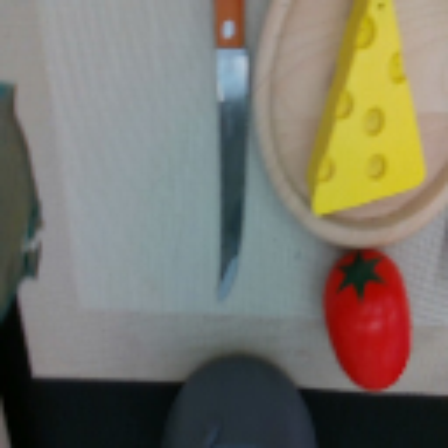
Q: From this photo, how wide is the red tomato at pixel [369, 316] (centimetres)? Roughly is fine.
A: approx. 5 centimetres
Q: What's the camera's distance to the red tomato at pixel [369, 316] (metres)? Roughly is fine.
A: approx. 0.25 metres
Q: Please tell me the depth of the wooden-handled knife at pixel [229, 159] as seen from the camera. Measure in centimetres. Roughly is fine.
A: approx. 25 centimetres
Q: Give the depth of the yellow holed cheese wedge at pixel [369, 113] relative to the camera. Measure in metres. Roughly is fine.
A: approx. 0.22 metres
